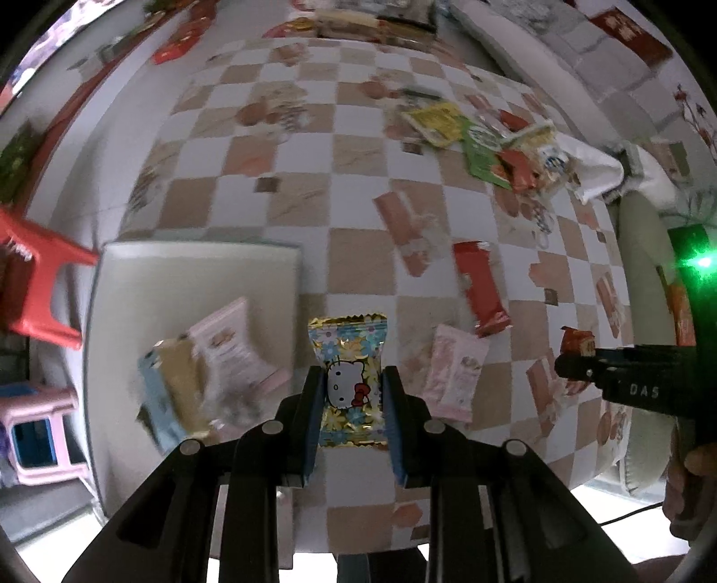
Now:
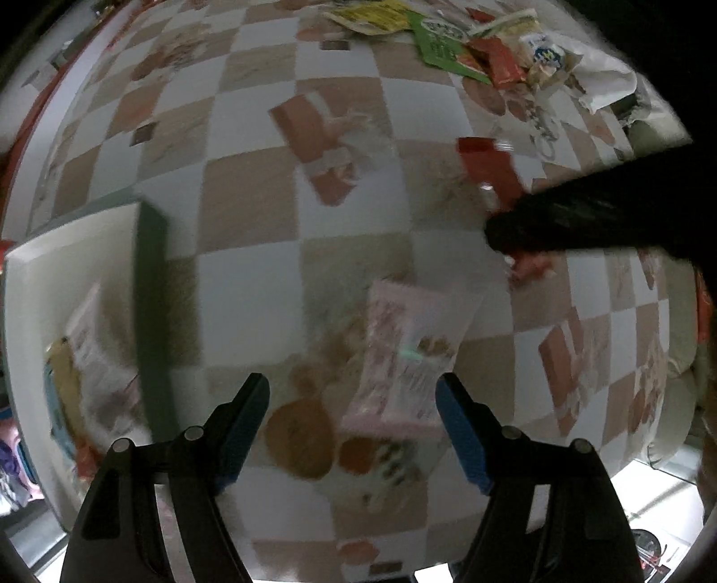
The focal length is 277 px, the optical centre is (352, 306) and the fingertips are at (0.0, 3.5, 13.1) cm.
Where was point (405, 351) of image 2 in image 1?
[455, 363]
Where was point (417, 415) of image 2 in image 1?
[459, 403]
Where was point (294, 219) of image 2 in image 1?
[393, 282]
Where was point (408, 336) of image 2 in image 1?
[456, 356]
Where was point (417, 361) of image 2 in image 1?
[461, 370]
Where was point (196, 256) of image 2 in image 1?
[325, 294]
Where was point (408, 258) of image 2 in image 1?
[456, 313]
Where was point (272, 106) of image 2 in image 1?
[375, 196]
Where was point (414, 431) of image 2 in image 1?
[457, 413]
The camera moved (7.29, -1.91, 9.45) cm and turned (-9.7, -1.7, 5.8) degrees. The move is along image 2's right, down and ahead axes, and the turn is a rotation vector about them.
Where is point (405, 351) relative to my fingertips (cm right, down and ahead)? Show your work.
Match in image 1: (455, 363)
Lens distortion: too large to triangulate
Estimated depth ≈ 13.2 cm
Right of the camera = (x − centre x) × depth ÷ focal length = (405 − 352) × 13.2 ÷ 277 = 2.5 cm
Down from the camera = (y − centre y) × depth ÷ focal length = (351 − 306) × 13.2 ÷ 277 = 2.1 cm
Offset = (right, down, depth) − fingertips = (2.5, 2.1, 13.2) − (0.0, 3.5, 13.1) = (2.5, -1.4, 0.1) cm
Between the fingers? maybe
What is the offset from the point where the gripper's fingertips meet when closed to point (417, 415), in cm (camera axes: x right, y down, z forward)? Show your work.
Match in image 1: (459, 403)
Lens distortion: noticeable, but triangulation still works here
Corrected for the turn = (459, 403) rotated by (9.7, 1.7, -5.8) degrees = (471, 343)
Shift in y = 343 − 415 = -72 px
Pixels from centre = 343 − 306 = 37 px
Depth = (focal length × move down − pixels from centre × move ahead) ÷ shift = (277 × (-1.91) − 37 × 9.45) ÷ (-72) = (-529.07 − 349.65) ÷ (-72) = -878.72 ÷ (-72) = 12.2 cm
Right of the camera ≈ 3.1 cm
Down from the camera ≈ 5.2 cm
Offset = (right, down, depth) − fingertips = (3.1, 5.2, 12.2) − (0.0, 3.5, 13.1) = (3.1, 1.7, -0.9) cm
Between the fingers? maybe
